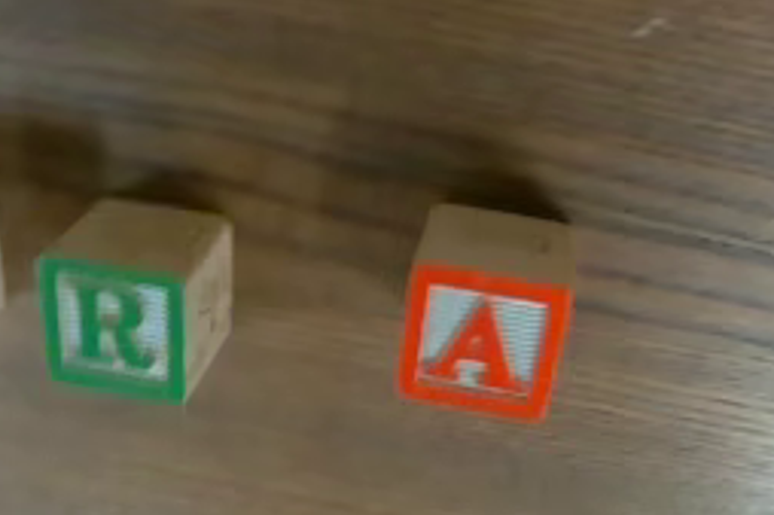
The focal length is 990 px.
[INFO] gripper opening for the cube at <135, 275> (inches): 1.5
